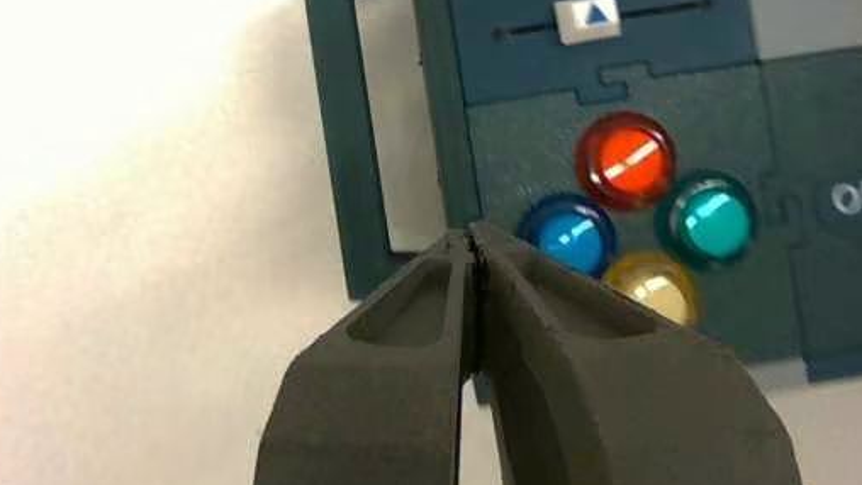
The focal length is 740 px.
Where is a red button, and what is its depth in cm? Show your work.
Pixel: (625, 144)
Edge pixels: (576, 160), (674, 160)
Size in pixels = 674 - 576 = 98 px
Real size ≈ 3.1 cm
Distance from the camera = focal length * real size / size in pixels = 740 * 3.1 / 98 = 23.4 cm
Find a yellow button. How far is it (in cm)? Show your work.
Pixel: (645, 275)
Edge pixels: (618, 259), (698, 303)
Size in pixels = sqrt((698 - 618)^2 + (303 - 259)^2) = 91 px
Real size ≈ 2.9 cm
Distance from the camera = focal length * real size / size in pixels = 740 * 2.9 / 91 = 23.6 cm
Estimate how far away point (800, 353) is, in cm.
24.1
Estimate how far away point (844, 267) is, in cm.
24.2
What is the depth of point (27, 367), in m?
0.326
